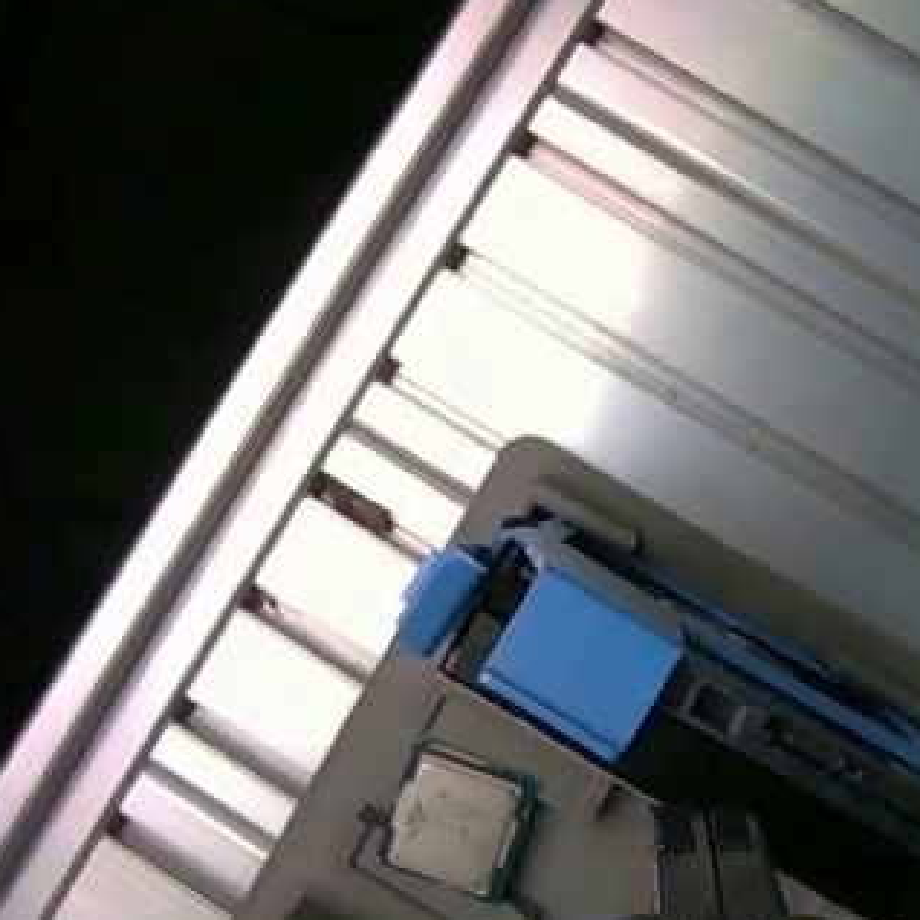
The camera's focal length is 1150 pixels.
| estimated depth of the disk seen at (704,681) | 184 mm |
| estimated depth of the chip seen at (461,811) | 317 mm |
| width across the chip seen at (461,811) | 35 mm |
